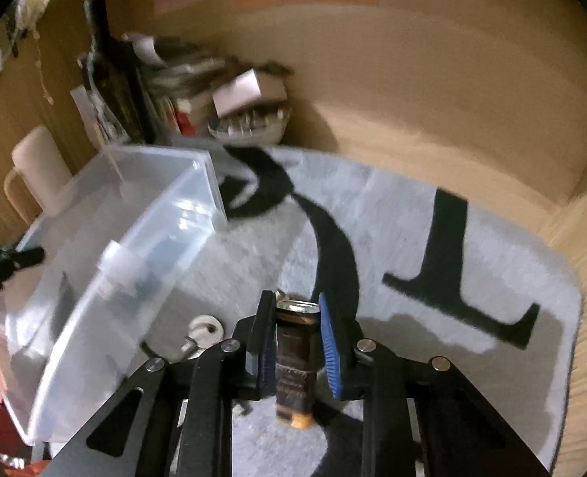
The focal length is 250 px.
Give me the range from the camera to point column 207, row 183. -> Depth: 18.5 cm.
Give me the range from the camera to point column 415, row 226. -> Depth: 21.6 cm.
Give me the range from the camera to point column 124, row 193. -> Depth: 24.9 cm.
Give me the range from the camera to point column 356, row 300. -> Depth: 17.6 cm.
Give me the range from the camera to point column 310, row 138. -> Depth: 34.0 cm.
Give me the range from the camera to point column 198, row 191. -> Depth: 17.8 cm.
